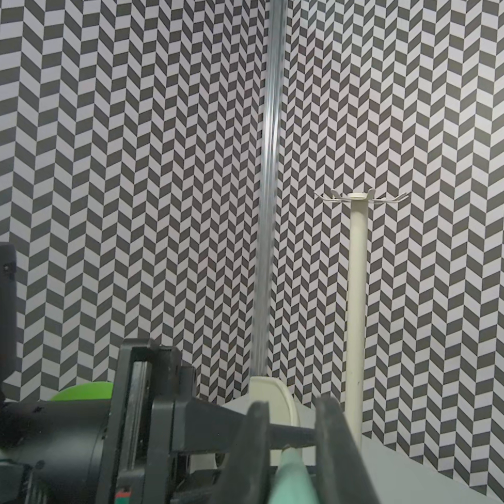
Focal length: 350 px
Quick one: fingertip distance to the mint handle at [292, 482]?
2.2cm

